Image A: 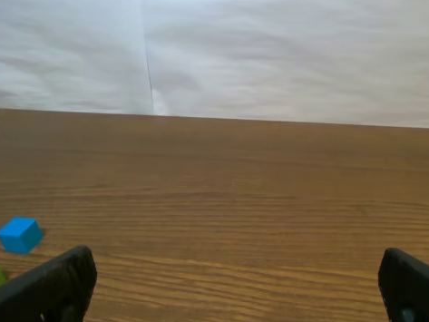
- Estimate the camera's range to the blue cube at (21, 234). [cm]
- 32.2 cm
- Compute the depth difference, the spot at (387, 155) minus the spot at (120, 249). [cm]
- 15.7 cm
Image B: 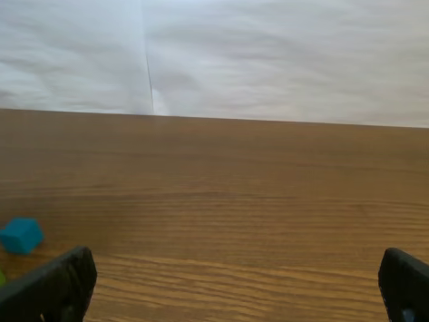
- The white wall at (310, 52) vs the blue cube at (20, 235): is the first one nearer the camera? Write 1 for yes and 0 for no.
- 0
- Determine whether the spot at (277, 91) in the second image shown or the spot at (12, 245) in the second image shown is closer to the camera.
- the spot at (12, 245) in the second image shown
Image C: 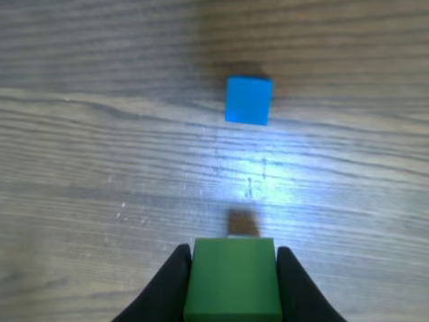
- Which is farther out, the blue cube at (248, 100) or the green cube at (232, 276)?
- the blue cube
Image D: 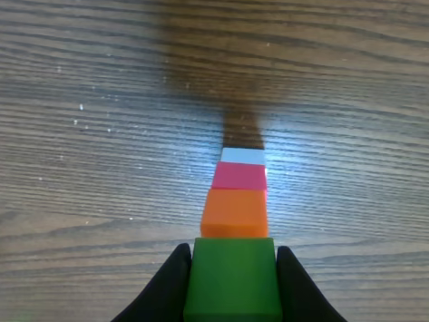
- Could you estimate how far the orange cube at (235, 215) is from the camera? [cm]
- 11.4 cm
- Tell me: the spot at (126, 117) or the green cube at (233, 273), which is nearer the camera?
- the green cube at (233, 273)
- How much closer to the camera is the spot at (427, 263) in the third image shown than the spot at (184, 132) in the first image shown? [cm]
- 36.9 cm
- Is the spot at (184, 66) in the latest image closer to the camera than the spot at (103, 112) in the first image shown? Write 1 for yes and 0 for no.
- 1
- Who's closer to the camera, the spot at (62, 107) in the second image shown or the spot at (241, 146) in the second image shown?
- the spot at (241, 146) in the second image shown
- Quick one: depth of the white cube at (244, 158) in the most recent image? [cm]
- 16.7 cm
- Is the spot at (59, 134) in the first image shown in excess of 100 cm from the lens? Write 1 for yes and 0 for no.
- 0
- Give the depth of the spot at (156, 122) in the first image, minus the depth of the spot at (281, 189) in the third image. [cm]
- 41.8 cm
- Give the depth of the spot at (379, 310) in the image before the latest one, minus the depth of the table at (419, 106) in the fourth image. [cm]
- 7.3 cm
